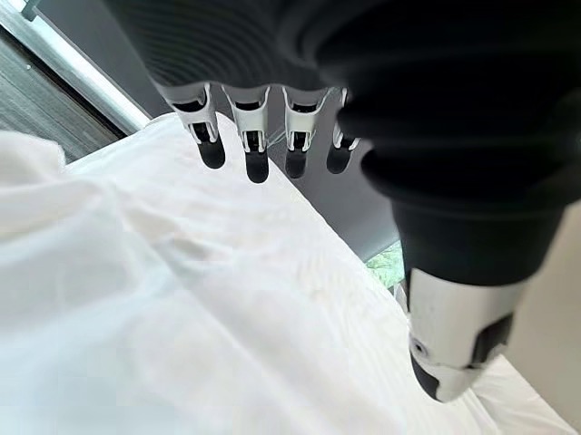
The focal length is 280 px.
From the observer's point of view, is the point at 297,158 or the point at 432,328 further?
the point at 297,158

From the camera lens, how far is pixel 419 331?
92mm

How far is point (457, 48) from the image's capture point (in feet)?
0.149

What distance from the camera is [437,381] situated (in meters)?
0.100

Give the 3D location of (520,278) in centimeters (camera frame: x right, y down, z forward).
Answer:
(5.3, 1.1, 6.8)

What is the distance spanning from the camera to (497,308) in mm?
74

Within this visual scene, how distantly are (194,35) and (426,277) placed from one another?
0.279 ft

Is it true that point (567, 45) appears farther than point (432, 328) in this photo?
No

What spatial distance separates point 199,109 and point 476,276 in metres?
0.136

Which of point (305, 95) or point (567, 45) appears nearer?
point (567, 45)

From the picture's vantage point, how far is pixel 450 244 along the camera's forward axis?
0.066 meters

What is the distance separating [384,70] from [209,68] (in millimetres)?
51

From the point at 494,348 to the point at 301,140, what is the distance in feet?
0.481

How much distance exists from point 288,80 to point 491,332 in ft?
0.298

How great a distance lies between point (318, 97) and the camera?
0.458 feet

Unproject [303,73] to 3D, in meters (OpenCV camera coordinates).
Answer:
(0.002, -0.043, 0.076)

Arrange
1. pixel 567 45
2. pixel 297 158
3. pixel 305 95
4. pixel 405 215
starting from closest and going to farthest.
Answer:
pixel 567 45
pixel 405 215
pixel 305 95
pixel 297 158

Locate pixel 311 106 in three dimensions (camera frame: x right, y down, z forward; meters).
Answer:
(0.008, -0.068, 0.151)

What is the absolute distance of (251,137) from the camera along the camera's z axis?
0.182 meters

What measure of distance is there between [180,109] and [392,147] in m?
0.114

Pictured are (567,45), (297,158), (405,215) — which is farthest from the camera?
(297,158)

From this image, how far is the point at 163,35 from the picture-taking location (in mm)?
70

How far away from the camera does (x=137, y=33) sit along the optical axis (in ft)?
0.235
